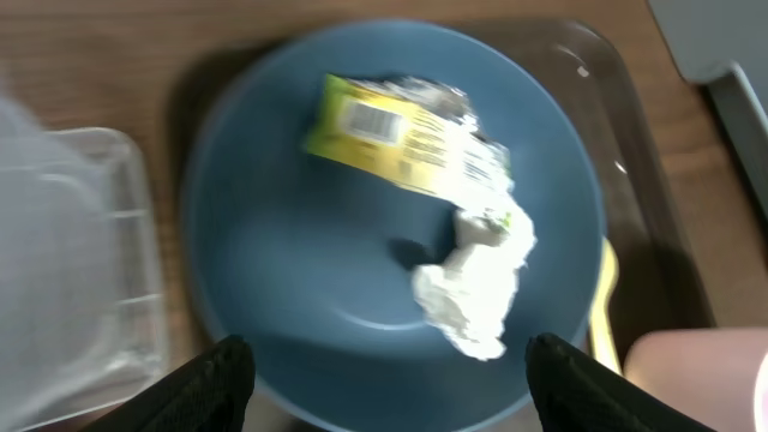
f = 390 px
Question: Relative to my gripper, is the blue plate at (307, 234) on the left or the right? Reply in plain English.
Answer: Going by the photo, left.

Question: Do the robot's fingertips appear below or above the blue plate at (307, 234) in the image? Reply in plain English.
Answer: In the image, the robot's fingertips are below the blue plate at (307, 234).

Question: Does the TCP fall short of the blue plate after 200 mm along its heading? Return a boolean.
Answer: false

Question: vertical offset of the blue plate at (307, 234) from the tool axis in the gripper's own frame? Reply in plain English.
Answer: It's 33 mm down in the gripper's frame.

